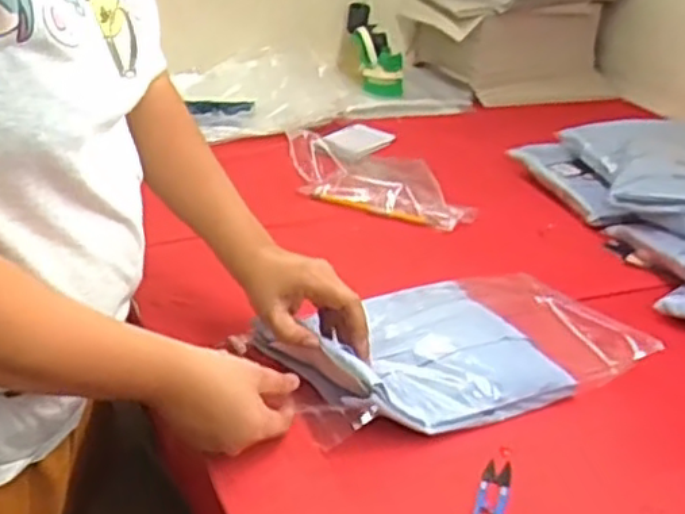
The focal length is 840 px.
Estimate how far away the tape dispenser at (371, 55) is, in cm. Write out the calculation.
Edges: (363, 1), (390, 98)
Physical span: about 18.9 cm
Span in pixels = sqrt((390 - 363)^2 + (98 - 1)^2) = 101 px
Depth = focal length * physical span / span in pixels = 840 * 18.9 / 101 = 157.2 cm
